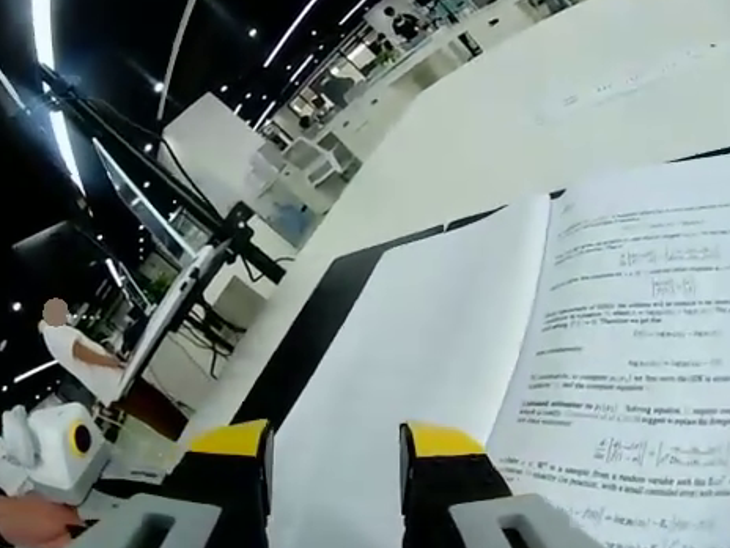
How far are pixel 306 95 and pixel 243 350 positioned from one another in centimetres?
538.8

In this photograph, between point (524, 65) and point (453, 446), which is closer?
point (453, 446)

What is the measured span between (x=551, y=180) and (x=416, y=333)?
15.4cm

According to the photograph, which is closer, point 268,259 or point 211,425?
point 211,425

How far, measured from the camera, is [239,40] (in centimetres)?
363.2

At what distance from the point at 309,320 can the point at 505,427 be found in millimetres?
267

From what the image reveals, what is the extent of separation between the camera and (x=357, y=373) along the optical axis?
0.229 metres

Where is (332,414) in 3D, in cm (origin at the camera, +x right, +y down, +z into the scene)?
(-2.1, 9.7, 21.4)

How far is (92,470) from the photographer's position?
157 millimetres

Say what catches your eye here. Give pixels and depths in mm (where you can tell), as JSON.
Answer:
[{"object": "printed page", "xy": [664, 309]}, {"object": "blank page", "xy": [444, 325], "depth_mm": 199}]

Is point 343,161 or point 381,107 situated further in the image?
point 343,161

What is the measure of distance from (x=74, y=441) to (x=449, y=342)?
0.269m

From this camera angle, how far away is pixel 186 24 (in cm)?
225.0

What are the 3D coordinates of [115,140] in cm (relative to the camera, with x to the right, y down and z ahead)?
(-45.1, -25.4, 45.1)

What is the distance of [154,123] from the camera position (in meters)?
3.593

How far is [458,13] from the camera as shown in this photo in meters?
3.889

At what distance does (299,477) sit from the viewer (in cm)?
18.6

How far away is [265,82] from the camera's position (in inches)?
182.92
